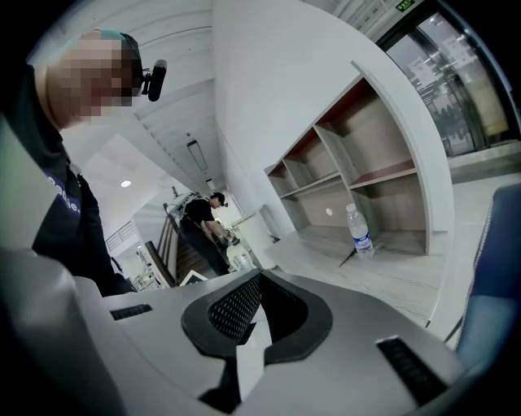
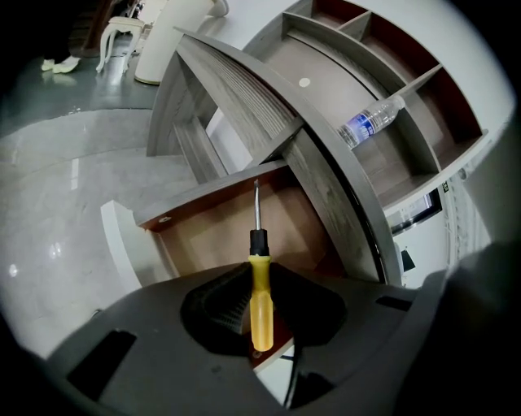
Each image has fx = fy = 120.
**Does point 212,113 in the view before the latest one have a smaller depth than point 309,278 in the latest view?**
no

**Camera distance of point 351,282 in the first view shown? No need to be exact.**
1 ft

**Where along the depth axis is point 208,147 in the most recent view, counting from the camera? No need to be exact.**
2 ft

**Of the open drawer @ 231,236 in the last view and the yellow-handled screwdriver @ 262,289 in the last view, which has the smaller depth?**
the yellow-handled screwdriver

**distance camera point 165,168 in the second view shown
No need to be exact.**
2 ft

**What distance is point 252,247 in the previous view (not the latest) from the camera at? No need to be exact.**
5 ft

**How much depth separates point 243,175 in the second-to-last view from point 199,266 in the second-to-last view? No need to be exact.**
2 ft

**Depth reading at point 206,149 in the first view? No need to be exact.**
8 ft

